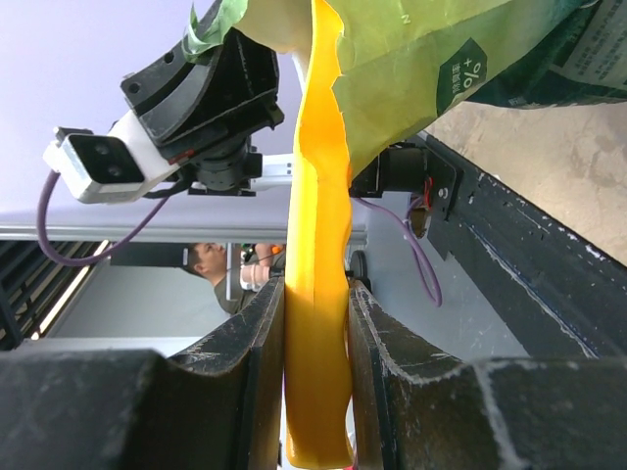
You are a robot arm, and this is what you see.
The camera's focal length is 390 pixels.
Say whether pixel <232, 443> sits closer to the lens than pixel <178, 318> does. Yes.
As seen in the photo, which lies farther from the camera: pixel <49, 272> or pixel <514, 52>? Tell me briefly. It would be pixel <49, 272>.
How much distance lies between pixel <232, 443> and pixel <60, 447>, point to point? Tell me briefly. Just about 3.5 centimetres.
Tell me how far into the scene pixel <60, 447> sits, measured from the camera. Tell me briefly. 2.9 centimetres, roughly.
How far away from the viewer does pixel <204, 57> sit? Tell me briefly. Roughly 24.4 centimetres from the viewpoint.
